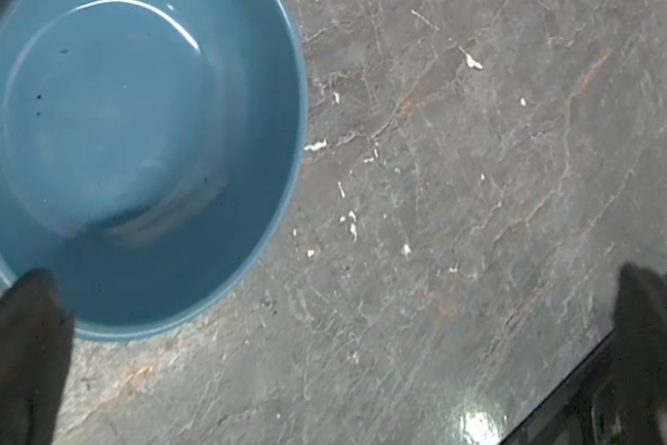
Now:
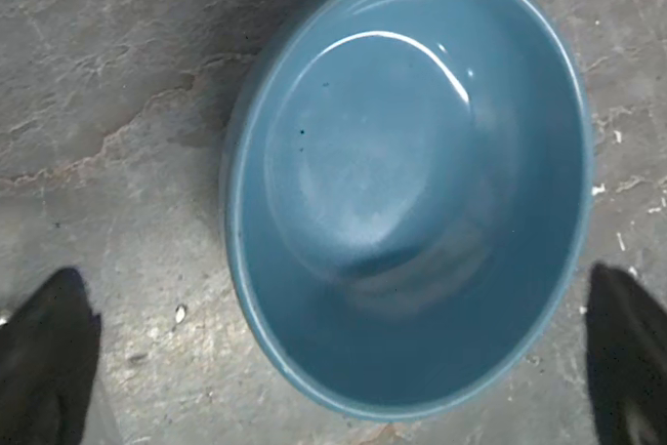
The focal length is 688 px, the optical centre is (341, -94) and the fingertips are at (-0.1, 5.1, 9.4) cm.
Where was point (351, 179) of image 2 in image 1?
[91, 143]
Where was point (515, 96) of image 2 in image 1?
[244, 53]
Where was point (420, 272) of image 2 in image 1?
[155, 217]
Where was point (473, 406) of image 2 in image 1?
[209, 345]
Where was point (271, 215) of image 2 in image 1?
[6, 180]
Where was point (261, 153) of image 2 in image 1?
out of view
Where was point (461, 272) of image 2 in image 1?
[190, 211]
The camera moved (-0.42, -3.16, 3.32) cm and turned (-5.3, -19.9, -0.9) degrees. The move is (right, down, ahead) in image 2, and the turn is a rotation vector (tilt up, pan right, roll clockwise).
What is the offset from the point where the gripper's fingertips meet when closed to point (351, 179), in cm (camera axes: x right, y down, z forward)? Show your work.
Same point in image 1: (91, 143)
Lens distortion: small
With the camera's turn undone = (91, 143) rotated by (5.3, 19.9, 0.9) degrees = (340, 60)
Parallax in y = 60 − 179 = -119 px
Pixels from centre = 60 − (-94) = 154 px
Depth = (focal length × move down − pixels from centre × move ahead) ÷ parallax = (688 × (-3.16) − 154 × 3.32) ÷ (-119) = (-2174.08 − 511.28) ÷ (-119) = -2685.36 ÷ (-119) = 22.6 cm
Right of the camera ≈ 0.3 cm
Down from the camera ≈ 8.3 cm
From the fingertips = (right, down, depth) − fingertips = (0.3, 8.3, 22.6) − (-0.1, 5.1, 9.4) = (0.4, 3.2, 13.2) cm
Would closing now pinch that exact spot? no
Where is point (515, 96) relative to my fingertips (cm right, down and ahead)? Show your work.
Same point in image 1: (244, 53)
Lens distortion: small
With the camera's turn undone = (244, 53) rotated by (5.3, 19.9, 0.9) degrees = (484, -11)
Parallax in y = -11 − 96 = -107 px
Pixels from centre = -11 − (-94) = 83 px
Depth = (focal length × move down − pixels from centre × move ahead) ÷ parallax = (688 × (-3.16) − 83 × 3.32) ÷ (-107) = (-2174.08 − 275.56) ÷ (-107) = -2449.64 ÷ (-107) = 22.9 cm
Right of the camera ≈ 5.8 cm
Down from the camera ≈ 5.9 cm
From the fingertips = (right, down, depth) − fingertips = (5.8, 5.9, 22.9) − (-0.1, 5.1, 9.4) = (5.9, 0.8, 13.5) cm
Would closing now pinch that exact spot? no
